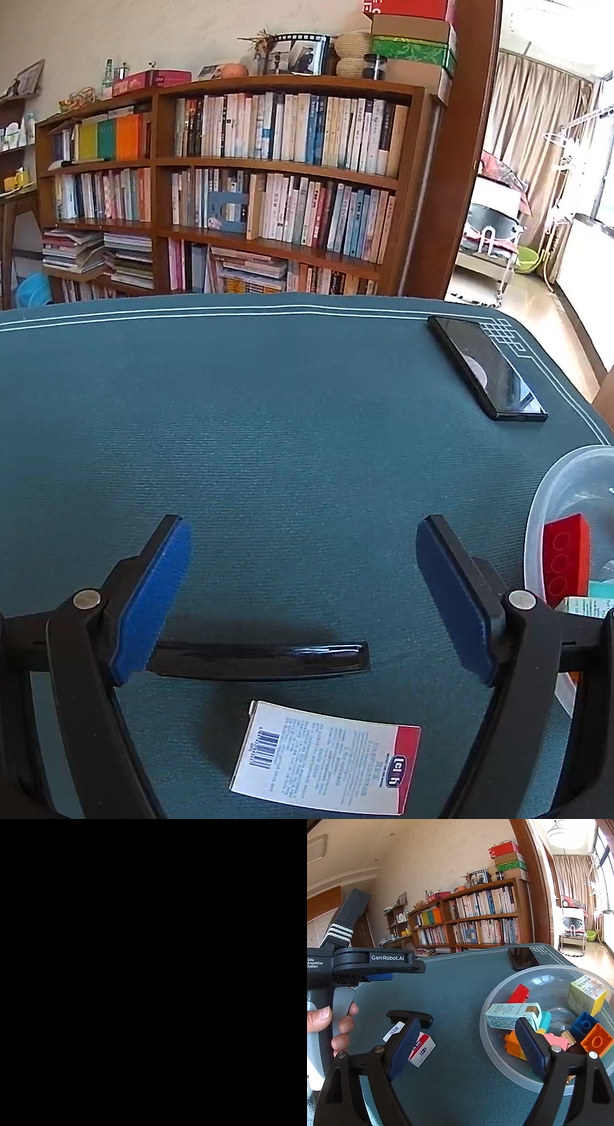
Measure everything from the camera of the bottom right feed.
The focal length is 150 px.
(1) Say which is more distant from the camera: pixel <558, 939> or the pale blue box at pixel <510, 1016>.
[A] the pale blue box at pixel <510, 1016>
[B] pixel <558, 939>
Solution: B
(2) whether pixel <460, 956> is farther from the viewer than the yellow box at pixel <586, 995>
[A] No
[B] Yes
Solution: B
(3) Please tell me the depth of pixel <569, 922> as seen from the camera.
[A] 206.0cm
[B] 348.3cm
Solution: A
(4) What's farther from the viewpoint: pixel <401, 864> or pixel <554, 1008>?
[A] pixel <554, 1008>
[B] pixel <401, 864>
Solution: B
(5) Checking: how far is pixel <375, 915> from my camera right now?
[A] 220.6cm
[B] 922.8cm
[C] 355.5cm
[D] 572.7cm
Solution: C
(6) i need the depth for pixel <362, 1035>
[A] 6.9cm
[B] 23.6cm
[C] 12.7cm
[D] 3.7cm
Solution: B
(7) What's the length of the vector from the pale blue box at pixel <510, 1016> to the yellow box at pixel <586, 995>?
[A] 15.9cm
[B] 11.2cm
[C] 22.7cm
Solution: B
